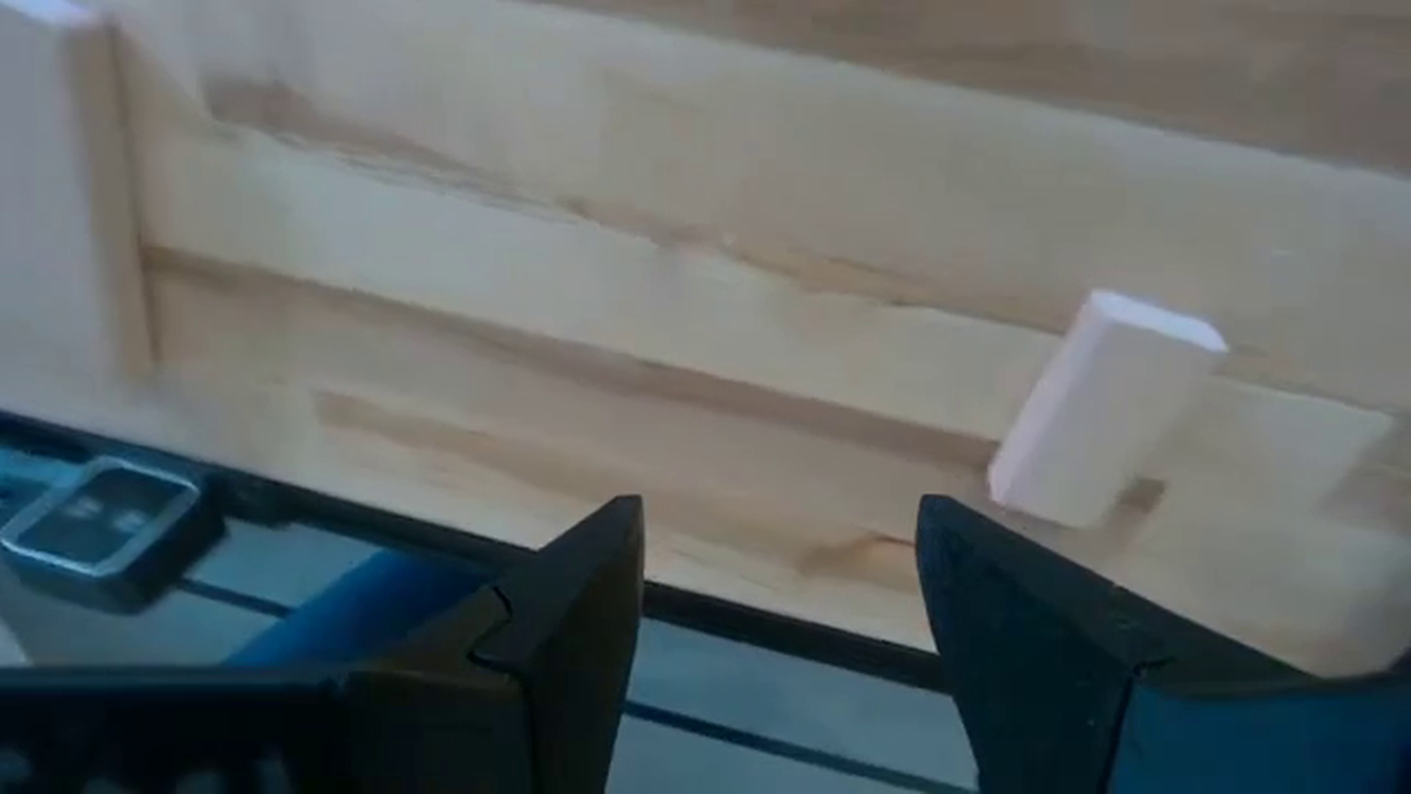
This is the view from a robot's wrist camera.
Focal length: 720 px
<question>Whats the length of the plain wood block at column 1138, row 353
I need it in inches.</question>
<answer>Taking its longest dimension, the plain wood block at column 1138, row 353 measures about 2.5 inches.</answer>
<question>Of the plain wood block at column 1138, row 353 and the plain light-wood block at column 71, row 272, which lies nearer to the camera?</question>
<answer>Of the plain wood block at column 1138, row 353 and the plain light-wood block at column 71, row 272, the one in front from the camera's view is the plain wood block.</answer>
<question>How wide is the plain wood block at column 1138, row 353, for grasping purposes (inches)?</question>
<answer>A grasp on the plain wood block at column 1138, row 353 requires a jaw opening of about 1.3 inches.</answer>
